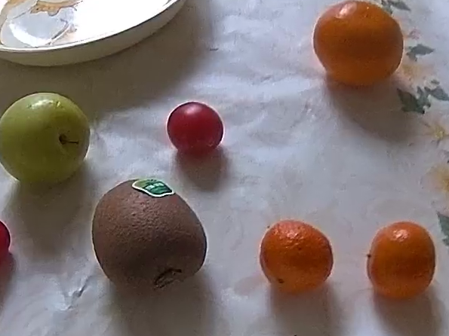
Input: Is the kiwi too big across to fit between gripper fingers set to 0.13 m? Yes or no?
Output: No
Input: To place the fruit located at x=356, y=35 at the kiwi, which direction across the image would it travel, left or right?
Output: left
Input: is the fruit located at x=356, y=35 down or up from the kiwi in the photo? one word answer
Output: up
